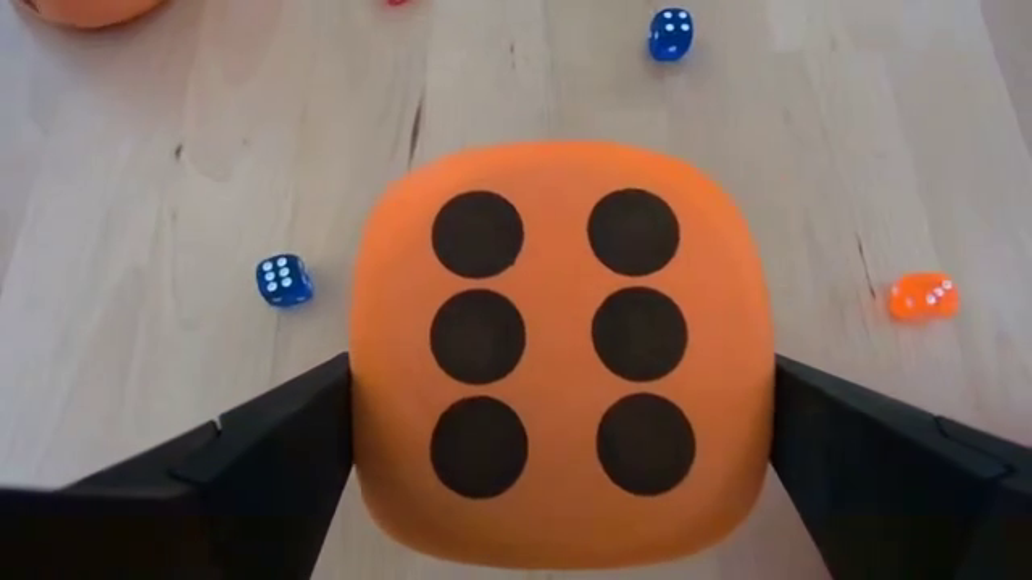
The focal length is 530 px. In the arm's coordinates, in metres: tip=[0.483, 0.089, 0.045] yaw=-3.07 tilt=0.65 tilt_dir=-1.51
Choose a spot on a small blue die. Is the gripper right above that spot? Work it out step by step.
Small blue die: pixel (284, 282)
Spot straight below the gripper: (564, 376)
Gap right in the image ≈ -0.084 m
Gap up in the image ≈ 0.035 m
Image right, in the arm's axes = (cos(yaw), sin(yaw)) = (cos(-3.07), sin(-3.07)) = (-0.997, -0.072)
Image up, in the arm's axes = (-sin(yaw), cos(yaw)) = (0.072, -0.997)
Move = gap right × image right + gap up × image up = -0.084 × (-0.997, -0.072) + 0.035 × (0.072, -0.997) = (0.086, -0.029) m
Target = tip + move = (0.483, 0.089) + (0.086, -0.029) = (0.569, 0.060) m
Length of the move = √(0.086² + (-0.029)²) = 0.091 m
Lined up (within 0.02 m)? 0.091 ≥ 0.02, so no
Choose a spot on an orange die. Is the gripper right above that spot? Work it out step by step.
Orange die: pixel (923, 297)
Spot straight below the gripper: (564, 376)
Gap right in the image ≈ 0.128 m
Gap up in the image ≈ 0.034 m
Image right, in the arm's axes = (cos(yaw), sin(yaw)) = (cos(-3.07), sin(-3.07)) = (-0.997, -0.072)
Image up, in the arm's axes = (-sin(yaw), cos(yaw)) = (0.072, -0.997)
Move = gap right × image right + gap up × image up = 0.128 × (-0.997, -0.072) + 0.034 × (0.072, -0.997) = (-0.125, -0.043) m
Target = tip + move = (0.483, 0.089) + (-0.125, -0.043) = (0.358, 0.046) m
Length of the move = √((-0.125)² + (-0.043)²) = 0.132 m
Lined up (within 0.02 m)? 0.132 ≥ 0.02, so no
